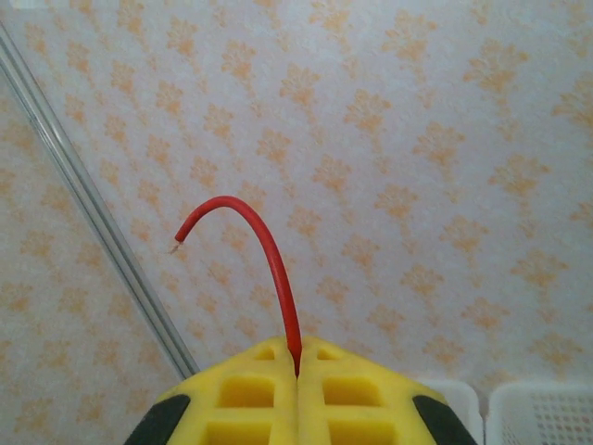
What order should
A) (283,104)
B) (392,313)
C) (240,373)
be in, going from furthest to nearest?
(392,313) > (283,104) > (240,373)

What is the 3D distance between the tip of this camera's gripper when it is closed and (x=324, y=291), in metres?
0.506

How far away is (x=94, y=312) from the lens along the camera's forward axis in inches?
27.43

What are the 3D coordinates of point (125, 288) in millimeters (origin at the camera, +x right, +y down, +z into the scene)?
(-368, 146, 759)

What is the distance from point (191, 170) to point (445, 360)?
19.75 inches

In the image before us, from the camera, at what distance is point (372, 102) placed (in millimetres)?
437

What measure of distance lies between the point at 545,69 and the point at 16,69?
0.808m

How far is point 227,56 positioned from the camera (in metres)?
0.489

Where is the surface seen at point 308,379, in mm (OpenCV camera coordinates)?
(1, 31, 69)

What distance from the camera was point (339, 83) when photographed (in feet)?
1.455

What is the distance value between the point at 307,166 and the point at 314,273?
17.7 centimetres

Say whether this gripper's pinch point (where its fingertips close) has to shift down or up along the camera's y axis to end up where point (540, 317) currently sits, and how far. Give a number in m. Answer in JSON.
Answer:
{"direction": "down", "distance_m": 0.091}

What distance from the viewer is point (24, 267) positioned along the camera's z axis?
2.021 feet

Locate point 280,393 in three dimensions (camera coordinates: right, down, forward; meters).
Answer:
(-0.004, 0.032, 0.065)

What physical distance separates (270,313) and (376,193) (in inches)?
12.56

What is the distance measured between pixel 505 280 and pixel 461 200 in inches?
4.76

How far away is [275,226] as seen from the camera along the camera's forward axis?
0.577 metres

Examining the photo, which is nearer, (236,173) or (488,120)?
(488,120)

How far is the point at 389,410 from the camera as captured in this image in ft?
0.196

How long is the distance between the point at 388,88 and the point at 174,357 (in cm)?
71.1

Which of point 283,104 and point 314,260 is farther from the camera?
point 314,260

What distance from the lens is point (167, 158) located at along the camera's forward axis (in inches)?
24.04

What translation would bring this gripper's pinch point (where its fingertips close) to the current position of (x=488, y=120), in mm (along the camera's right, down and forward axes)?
(206, -144, 300)

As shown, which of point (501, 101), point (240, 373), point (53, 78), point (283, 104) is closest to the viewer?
point (240, 373)

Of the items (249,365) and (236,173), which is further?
(236,173)

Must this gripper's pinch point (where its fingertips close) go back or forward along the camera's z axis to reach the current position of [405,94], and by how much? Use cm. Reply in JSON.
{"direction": "forward", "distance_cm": 32.4}

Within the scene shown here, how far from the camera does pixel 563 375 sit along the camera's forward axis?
0.479 metres
